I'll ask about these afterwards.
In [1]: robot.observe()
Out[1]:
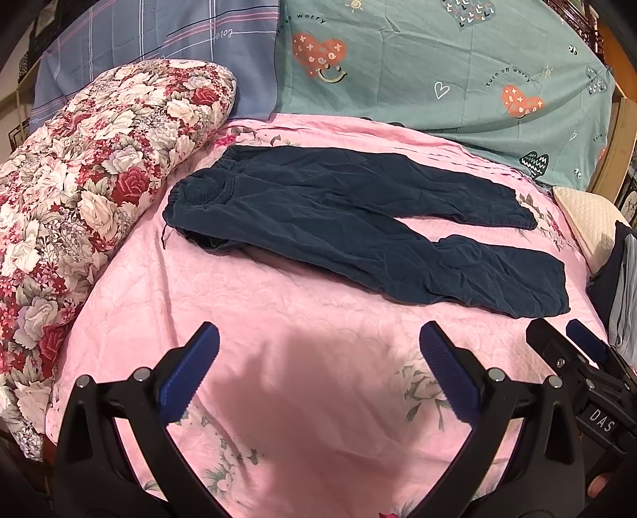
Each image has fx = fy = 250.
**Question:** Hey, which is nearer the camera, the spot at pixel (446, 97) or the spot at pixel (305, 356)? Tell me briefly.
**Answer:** Closer: the spot at pixel (305, 356)

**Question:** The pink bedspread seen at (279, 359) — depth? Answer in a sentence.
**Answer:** I'd estimate 195 mm.

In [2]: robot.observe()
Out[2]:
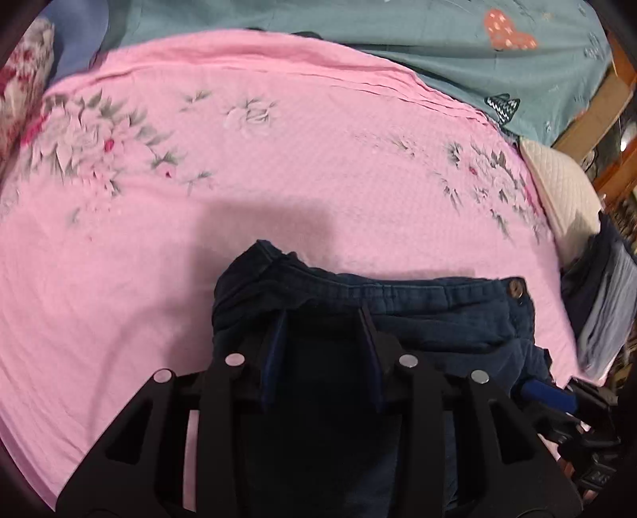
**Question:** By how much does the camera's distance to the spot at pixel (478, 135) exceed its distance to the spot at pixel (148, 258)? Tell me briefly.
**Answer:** By about 227 mm.

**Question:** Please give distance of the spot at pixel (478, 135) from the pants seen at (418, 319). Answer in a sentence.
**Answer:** The distance is about 433 mm.

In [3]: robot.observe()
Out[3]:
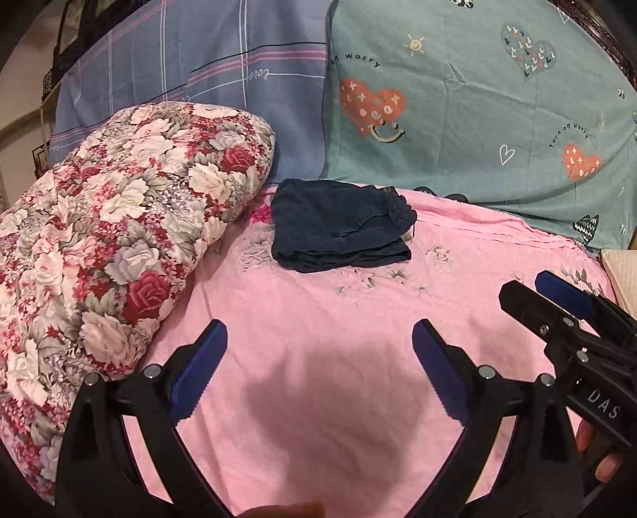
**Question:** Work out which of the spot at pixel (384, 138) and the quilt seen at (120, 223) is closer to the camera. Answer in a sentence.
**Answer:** It looks like the quilt seen at (120, 223) is nearer.

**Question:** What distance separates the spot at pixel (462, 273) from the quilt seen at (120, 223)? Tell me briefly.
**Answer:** About 506 mm apart.

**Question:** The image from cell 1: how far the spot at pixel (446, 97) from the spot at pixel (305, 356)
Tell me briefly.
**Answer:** Best guess: 664 mm.

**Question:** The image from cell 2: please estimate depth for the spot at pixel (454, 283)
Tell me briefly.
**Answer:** About 140 mm from the camera.

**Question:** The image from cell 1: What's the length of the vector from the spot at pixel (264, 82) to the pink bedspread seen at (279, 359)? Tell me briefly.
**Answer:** Close to 616 mm.

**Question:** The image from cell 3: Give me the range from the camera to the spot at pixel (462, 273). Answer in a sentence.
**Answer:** It's roughly 355 mm from the lens.

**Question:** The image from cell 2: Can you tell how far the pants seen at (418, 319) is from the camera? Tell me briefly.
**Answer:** Around 131 mm.

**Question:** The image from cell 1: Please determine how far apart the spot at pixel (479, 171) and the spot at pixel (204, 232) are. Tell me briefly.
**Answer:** About 629 mm, straight-line.

